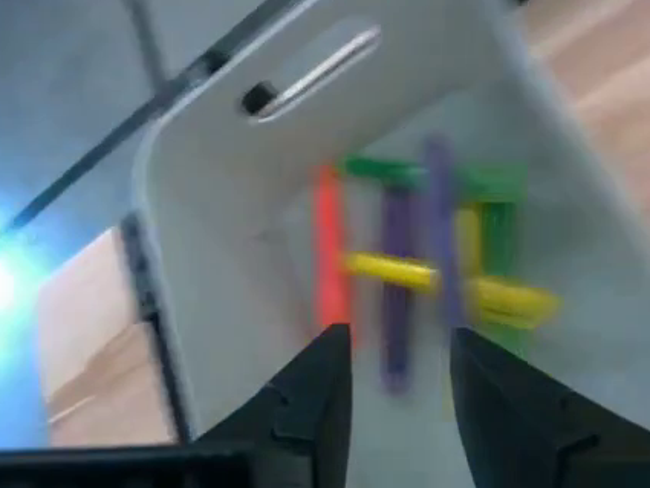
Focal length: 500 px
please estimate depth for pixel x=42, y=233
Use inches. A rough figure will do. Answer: Approximately 71in.
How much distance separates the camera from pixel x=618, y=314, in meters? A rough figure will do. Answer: Estimated at 0.16m.
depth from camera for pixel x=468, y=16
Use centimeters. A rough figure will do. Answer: Looks like 17cm.
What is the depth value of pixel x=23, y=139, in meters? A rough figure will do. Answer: Roughly 2.01m.
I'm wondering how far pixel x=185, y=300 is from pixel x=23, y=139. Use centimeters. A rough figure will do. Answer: 220cm
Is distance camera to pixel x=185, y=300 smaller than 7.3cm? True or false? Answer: false
